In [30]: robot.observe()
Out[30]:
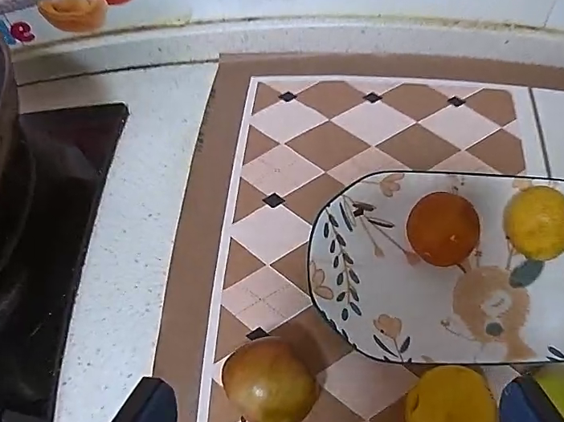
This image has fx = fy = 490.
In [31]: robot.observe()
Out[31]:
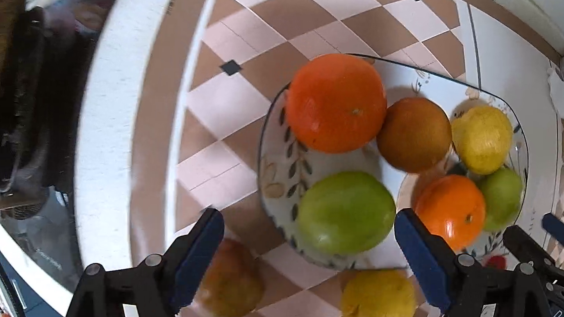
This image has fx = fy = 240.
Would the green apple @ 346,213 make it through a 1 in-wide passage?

No

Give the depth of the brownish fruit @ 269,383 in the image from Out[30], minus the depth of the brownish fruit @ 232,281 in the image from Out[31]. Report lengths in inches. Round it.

7 in

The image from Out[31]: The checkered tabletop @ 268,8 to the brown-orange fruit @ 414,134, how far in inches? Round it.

6 in

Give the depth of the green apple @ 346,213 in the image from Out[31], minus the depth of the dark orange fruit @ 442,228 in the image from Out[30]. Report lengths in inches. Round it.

-9 in

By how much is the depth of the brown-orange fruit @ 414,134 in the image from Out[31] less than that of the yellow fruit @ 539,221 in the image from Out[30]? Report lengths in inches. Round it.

8 in

